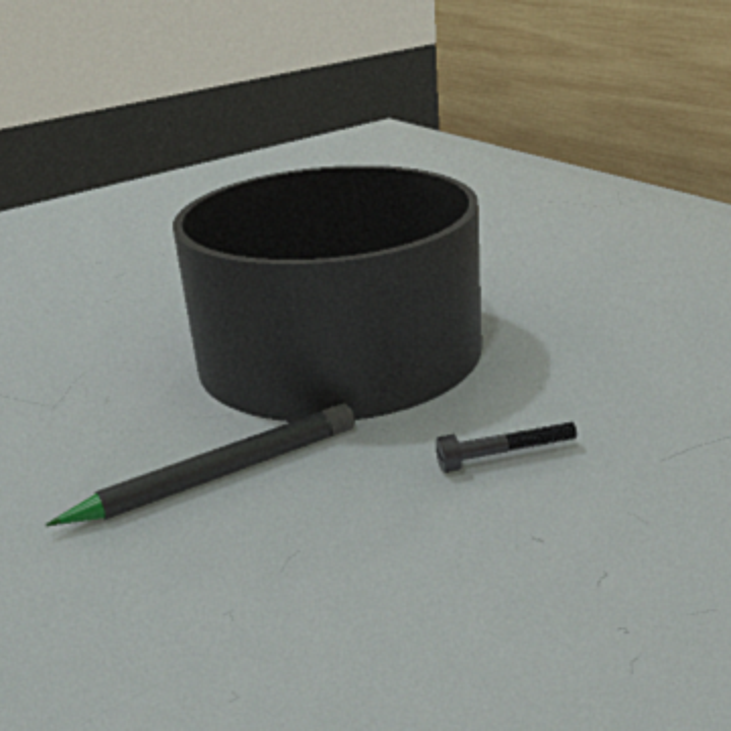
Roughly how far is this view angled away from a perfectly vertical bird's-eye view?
63°.
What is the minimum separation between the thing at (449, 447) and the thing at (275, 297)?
3.5 cm.
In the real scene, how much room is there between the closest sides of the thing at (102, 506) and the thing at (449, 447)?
3.3 cm.
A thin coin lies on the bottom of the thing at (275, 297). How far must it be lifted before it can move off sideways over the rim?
5.2 cm.
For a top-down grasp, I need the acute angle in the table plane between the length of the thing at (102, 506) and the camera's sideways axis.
31°.
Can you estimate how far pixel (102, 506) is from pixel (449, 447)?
10.3 cm.
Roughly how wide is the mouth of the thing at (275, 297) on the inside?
10.3 cm.
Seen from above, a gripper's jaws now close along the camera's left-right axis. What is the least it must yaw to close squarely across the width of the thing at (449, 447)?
80°.
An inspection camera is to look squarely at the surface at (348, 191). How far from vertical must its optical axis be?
90°.
